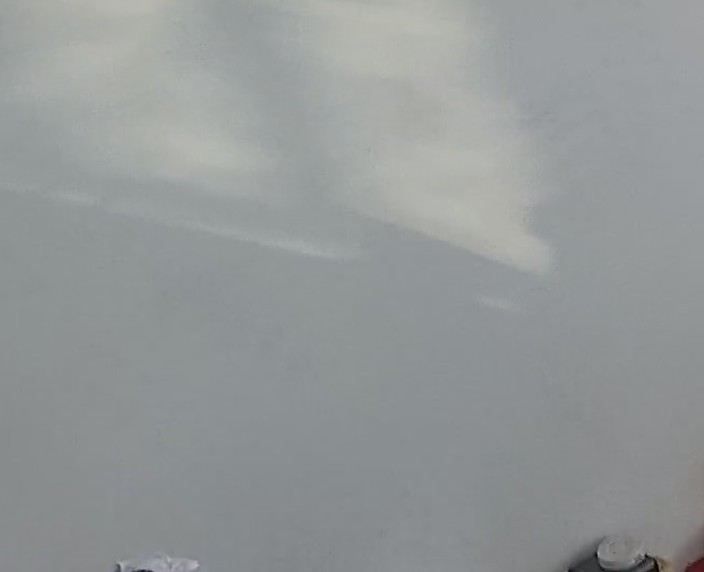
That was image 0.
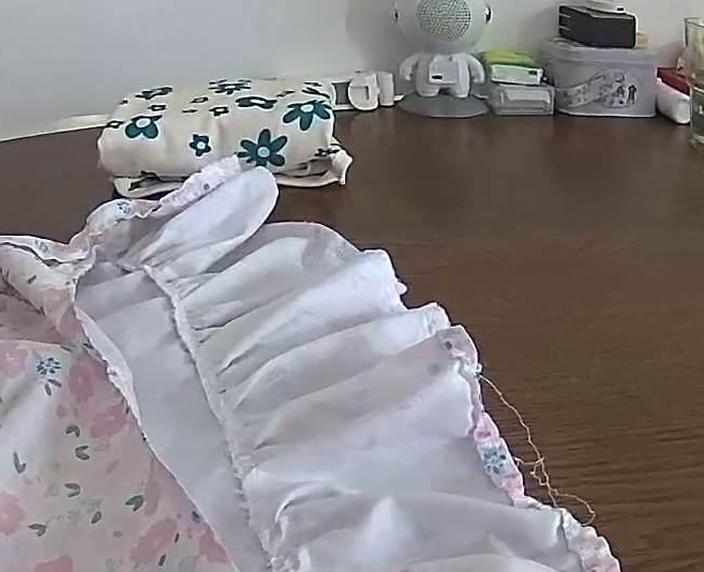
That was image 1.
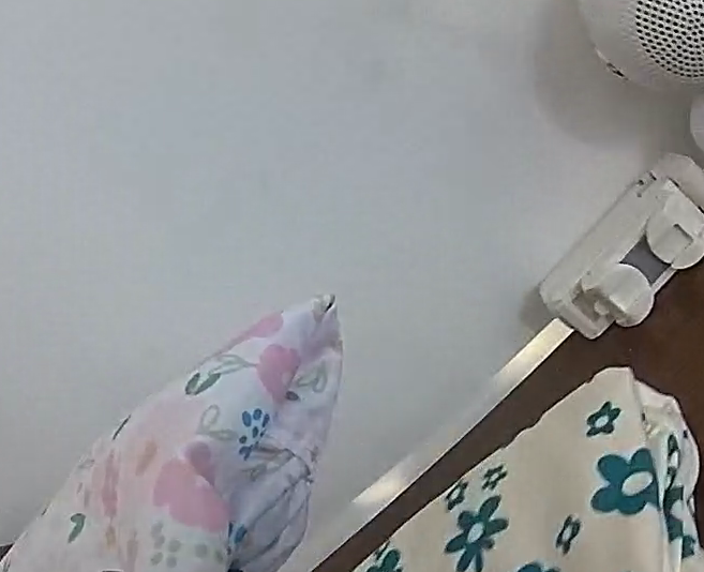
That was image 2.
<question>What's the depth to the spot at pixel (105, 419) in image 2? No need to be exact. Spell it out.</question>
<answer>Forty-seven centimetres.</answer>
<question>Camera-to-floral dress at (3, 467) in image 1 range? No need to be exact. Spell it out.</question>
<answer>Twenty-six centimetres.</answer>
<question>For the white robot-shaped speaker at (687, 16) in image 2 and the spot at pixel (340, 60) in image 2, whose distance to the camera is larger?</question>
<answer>The spot at pixel (340, 60) in image 2.</answer>
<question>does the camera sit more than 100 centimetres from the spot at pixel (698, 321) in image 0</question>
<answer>No.</answer>
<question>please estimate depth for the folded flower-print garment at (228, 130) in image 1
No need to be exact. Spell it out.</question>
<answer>Fifty-three centimetres.</answer>
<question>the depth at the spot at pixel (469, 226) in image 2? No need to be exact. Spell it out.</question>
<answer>Forty-one centimetres.</answer>
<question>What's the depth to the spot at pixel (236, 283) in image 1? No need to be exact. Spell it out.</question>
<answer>Thirty-eight centimetres.</answer>
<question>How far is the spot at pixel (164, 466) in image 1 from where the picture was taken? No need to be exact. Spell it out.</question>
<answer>Twenty-five centimetres.</answer>
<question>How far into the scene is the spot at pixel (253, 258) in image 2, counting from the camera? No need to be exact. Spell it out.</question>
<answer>Forty-two centimetres.</answer>
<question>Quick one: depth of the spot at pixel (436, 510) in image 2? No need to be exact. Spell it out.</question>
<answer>Thirty-two centimetres.</answer>
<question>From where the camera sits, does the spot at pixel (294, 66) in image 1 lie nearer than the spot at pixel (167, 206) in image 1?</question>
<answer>No.</answer>
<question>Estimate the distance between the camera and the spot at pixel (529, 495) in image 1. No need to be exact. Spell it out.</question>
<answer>Twenty-seven centimetres.</answer>
